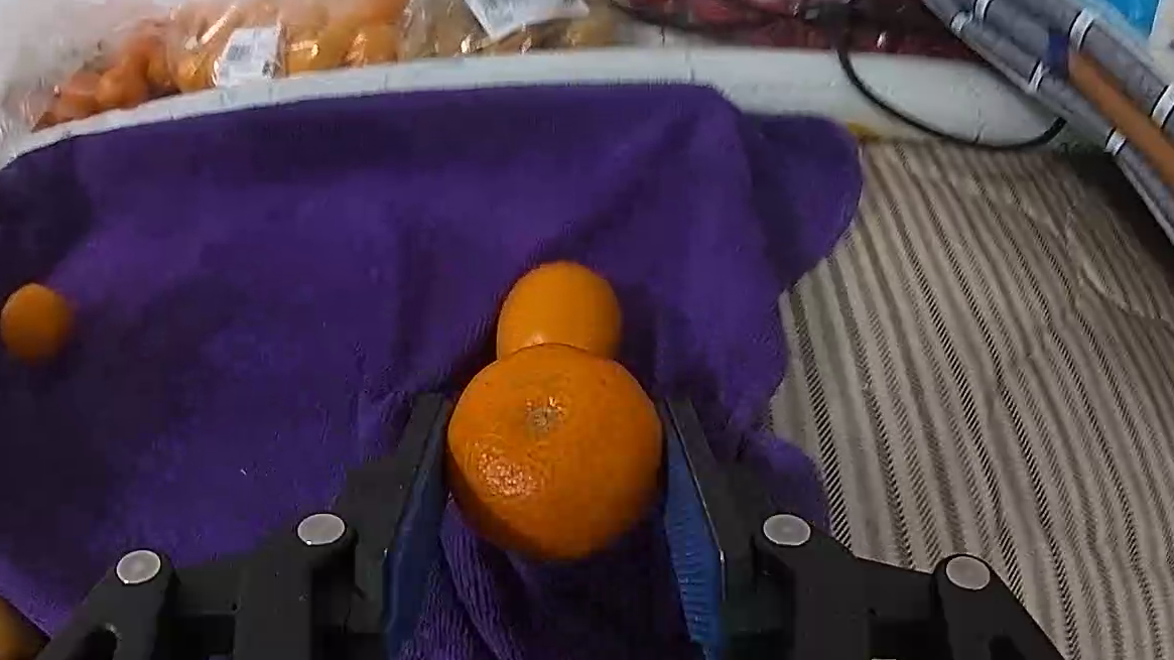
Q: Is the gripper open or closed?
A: The gripper is partly open, with its fingers on either side of a large orange fruit.
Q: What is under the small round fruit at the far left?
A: A purple towel
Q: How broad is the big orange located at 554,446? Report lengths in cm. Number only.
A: 3.7
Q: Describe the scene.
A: A gripper with dark arms and blue pads is around a large orange fruit over a purple towel, with smaller orange fruits nearby. Clear plastic bags, some holding orange produce, sit beyond a pale rim at the top. Striped fabric lies to the right.
